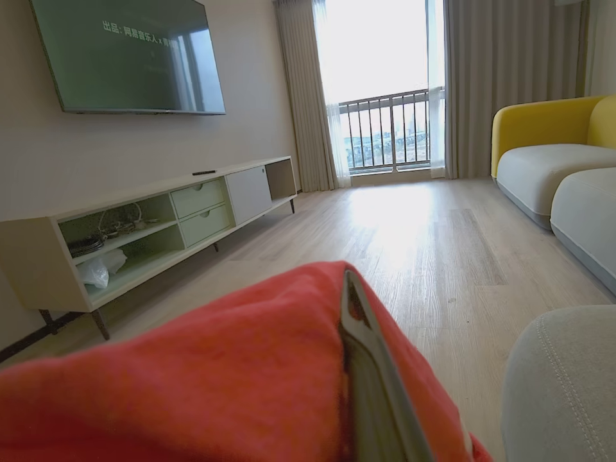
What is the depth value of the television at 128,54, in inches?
Depth: 65.9 in.
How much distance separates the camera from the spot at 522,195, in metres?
The camera is 1.775 m from the spot at 522,195.
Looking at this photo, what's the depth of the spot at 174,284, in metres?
Maybe 1.728 m.
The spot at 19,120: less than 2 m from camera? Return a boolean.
true
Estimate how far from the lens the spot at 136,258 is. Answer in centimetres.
161.5 cm or so.
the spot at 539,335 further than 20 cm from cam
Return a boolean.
true
